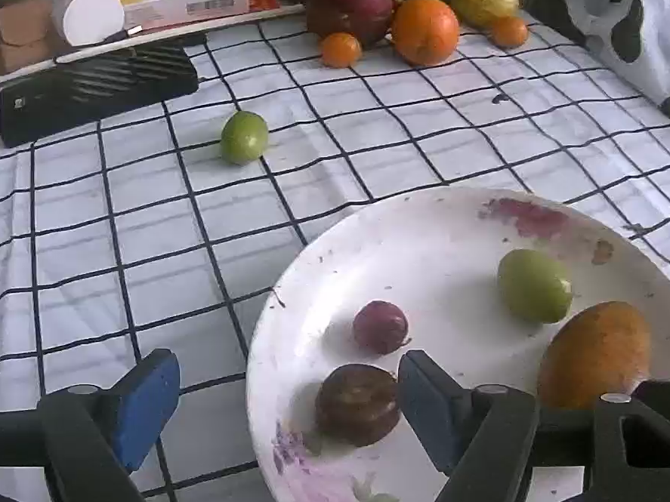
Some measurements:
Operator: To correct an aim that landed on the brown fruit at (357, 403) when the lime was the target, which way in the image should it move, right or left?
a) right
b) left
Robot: b)
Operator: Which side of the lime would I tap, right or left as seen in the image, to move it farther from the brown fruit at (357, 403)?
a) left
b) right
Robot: b)
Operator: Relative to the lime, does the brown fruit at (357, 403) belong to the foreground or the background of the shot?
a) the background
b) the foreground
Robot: b)
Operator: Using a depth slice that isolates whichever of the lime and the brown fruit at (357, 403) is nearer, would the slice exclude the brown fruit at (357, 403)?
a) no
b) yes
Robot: a)
